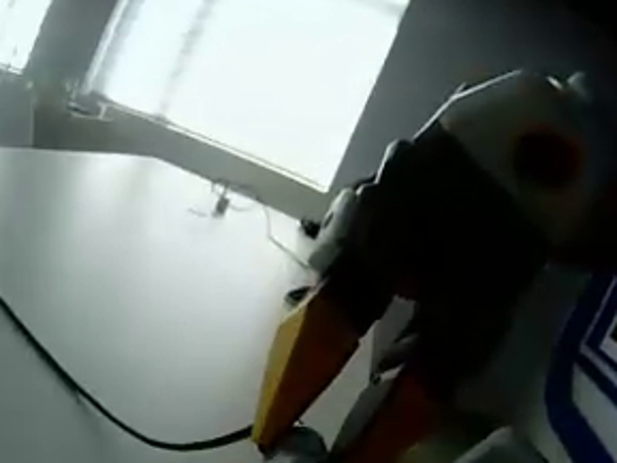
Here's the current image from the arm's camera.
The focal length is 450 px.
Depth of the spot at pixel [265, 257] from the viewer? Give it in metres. 1.19 m
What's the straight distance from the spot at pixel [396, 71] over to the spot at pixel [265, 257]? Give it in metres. 1.63 m
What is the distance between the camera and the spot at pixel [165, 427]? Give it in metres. 0.39 m
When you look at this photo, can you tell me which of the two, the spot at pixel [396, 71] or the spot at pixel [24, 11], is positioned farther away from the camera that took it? the spot at pixel [24, 11]
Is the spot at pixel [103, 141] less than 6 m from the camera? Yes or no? yes
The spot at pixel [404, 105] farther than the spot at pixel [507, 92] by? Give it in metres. 2.21 m
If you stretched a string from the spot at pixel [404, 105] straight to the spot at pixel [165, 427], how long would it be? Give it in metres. 2.26 m
